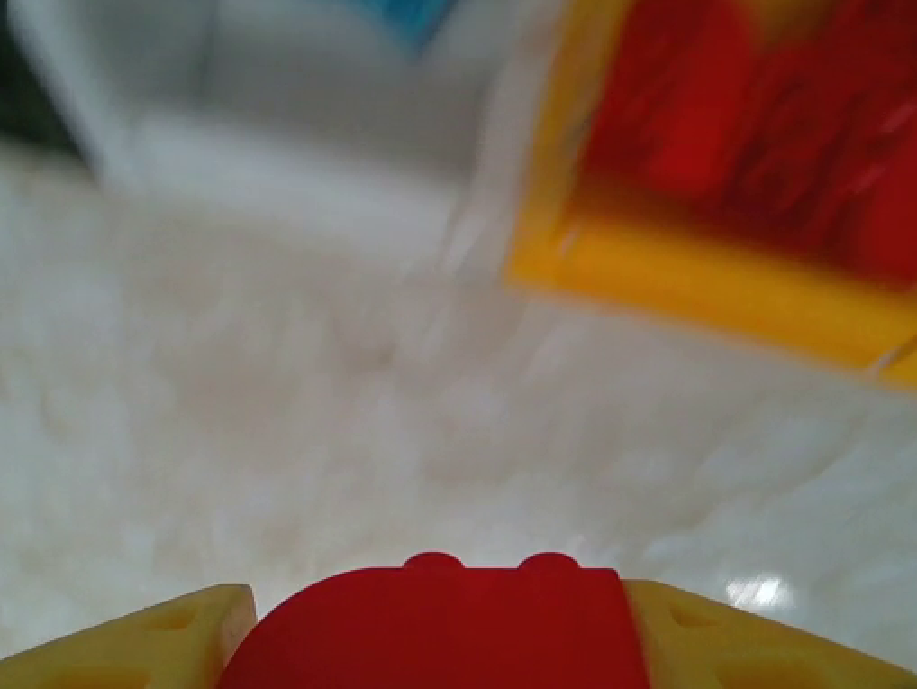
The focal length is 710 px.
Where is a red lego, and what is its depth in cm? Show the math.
Pixel: (427, 670)
Endpoints: (227, 666), (644, 666)
Size in pixels = 644 - 227 = 417 px
Actual size ≈ 4.4 cm
Depth = focal length × actual size / size in pixels = 710 × 4.4 / 417 = 7.5 cm
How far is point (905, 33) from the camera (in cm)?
17.7
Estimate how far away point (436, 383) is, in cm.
24.4
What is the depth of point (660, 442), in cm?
23.6
